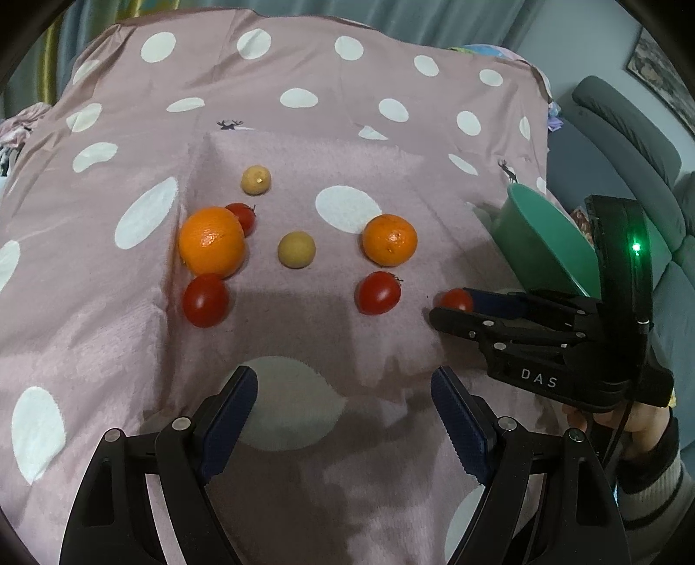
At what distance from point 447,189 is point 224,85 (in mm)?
433

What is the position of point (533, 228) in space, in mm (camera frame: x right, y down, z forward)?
(166, -59, 187)

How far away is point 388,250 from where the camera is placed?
0.632 feet

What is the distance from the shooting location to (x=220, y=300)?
0.456 feet

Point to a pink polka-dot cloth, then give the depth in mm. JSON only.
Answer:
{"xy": [130, 348], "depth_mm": 103}

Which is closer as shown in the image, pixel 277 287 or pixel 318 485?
pixel 318 485

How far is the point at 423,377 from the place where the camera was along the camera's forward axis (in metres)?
0.168

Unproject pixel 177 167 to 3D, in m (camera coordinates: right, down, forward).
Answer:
(-0.148, -0.114, 0.182)

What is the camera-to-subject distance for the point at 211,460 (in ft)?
0.202

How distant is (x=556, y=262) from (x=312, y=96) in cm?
46.7

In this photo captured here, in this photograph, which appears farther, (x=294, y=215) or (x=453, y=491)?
(x=294, y=215)

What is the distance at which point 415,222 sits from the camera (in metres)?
0.256

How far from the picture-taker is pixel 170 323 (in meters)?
0.118

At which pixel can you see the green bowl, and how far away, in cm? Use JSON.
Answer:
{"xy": [543, 244], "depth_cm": 18.0}

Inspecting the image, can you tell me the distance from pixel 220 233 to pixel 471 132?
627 millimetres

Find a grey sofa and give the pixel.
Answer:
(630, 144)

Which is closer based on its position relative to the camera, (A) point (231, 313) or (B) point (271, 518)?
(B) point (271, 518)

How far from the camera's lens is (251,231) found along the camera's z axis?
0.194 m

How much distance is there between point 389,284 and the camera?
176 mm

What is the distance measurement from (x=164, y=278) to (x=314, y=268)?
107 millimetres
